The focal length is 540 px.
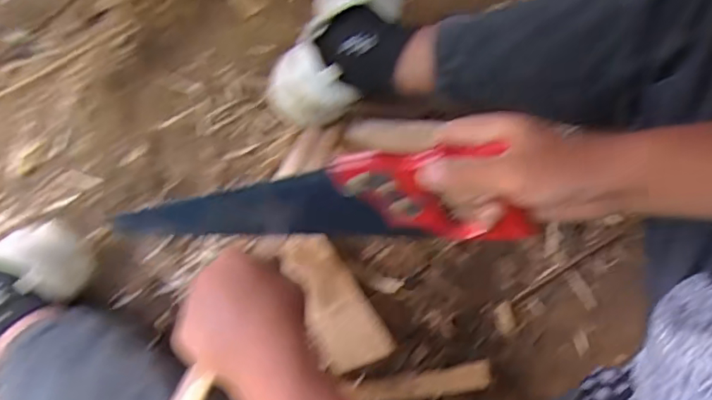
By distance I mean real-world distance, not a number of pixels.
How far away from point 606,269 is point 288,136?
40.8 cm

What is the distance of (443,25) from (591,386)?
1.266 ft

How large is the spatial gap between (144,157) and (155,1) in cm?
26.3

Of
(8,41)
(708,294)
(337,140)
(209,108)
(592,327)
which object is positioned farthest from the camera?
(8,41)

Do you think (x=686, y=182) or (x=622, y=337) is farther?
(x=622, y=337)

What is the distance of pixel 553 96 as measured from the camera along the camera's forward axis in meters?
0.559

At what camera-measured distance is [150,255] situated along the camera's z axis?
2.080ft

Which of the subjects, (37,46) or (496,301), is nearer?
(496,301)

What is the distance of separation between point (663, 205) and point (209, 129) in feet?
1.832

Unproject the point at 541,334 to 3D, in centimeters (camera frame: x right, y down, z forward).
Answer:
(19.4, 14.1, 56.5)

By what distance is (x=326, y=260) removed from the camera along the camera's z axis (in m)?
0.572

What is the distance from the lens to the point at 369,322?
0.535 meters

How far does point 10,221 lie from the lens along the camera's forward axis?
0.717 meters

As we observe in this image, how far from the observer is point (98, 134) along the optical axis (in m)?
0.719

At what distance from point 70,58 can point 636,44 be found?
73.9 cm

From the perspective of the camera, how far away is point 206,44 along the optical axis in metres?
0.844

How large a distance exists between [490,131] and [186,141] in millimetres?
469

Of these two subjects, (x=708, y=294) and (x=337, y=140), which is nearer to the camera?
(x=708, y=294)

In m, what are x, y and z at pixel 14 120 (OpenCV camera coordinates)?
(-0.493, -0.116, 0.778)

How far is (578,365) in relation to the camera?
54.7cm

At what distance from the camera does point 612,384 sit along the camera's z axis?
40.9 cm

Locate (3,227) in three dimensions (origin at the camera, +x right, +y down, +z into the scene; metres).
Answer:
(-0.469, 0.036, 0.718)

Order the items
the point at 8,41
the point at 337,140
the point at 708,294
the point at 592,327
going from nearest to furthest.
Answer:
the point at 708,294 < the point at 592,327 < the point at 337,140 < the point at 8,41
